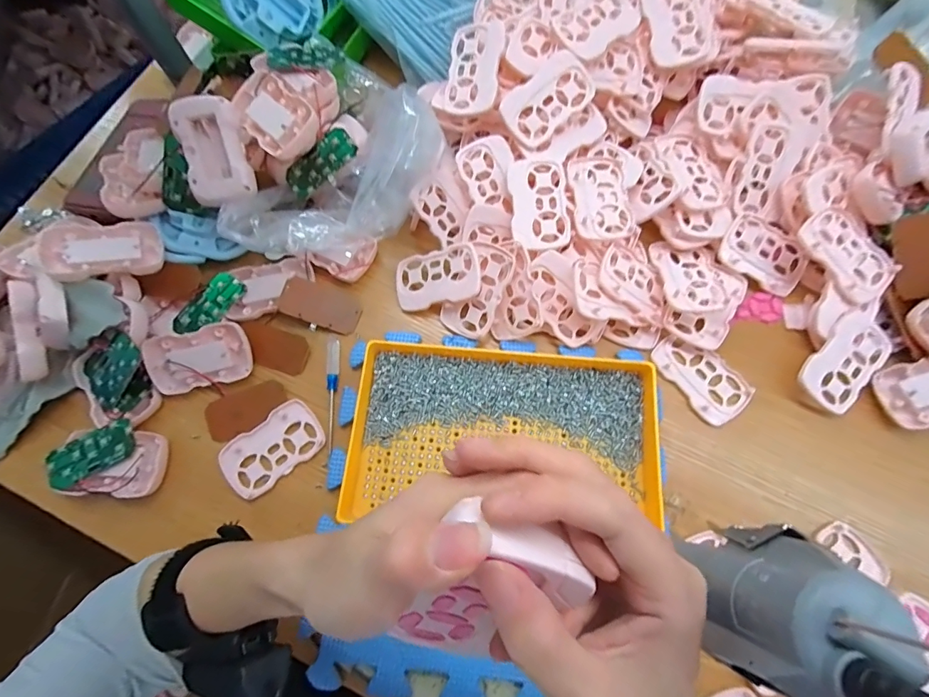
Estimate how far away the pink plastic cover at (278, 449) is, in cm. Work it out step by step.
Edges: (227, 482), (317, 418)
Physical size ≈ 9.9 cm
Size in the image = √((317 - 227)² + (482 - 418)²) = 110 px
Focal length ≈ 430 px
Depth = focal length · physical size / size in the image = 430 · 9.9 / 110 = 38.7 cm
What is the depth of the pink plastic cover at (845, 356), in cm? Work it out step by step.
Edges: (875, 316), (809, 397)
Physical size ≈ 9.2 cm
Size in the image = √((875 - 809)² + (397 - 316)²) = 104 px
Depth = focal length · physical size / size in the image = 430 · 9.2 / 104 = 38.0 cm
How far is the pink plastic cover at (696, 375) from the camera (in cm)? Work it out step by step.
Edges: (660, 339), (739, 414)
Physical size ≈ 10.1 cm
Size in the image = √((739 - 660)² + (414 - 339)²) = 109 px
Depth = focal length · physical size / size in the image = 430 · 10.1 / 109 = 39.8 cm
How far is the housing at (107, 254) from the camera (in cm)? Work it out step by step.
Edges: (38, 255), (163, 244)
Physical size ≈ 11.4 cm
Size in the image = √((163 - 38)² + (255 - 244)²) = 125 px
Depth = focal length · physical size / size in the image = 430 · 11.4 / 125 = 39.2 cm
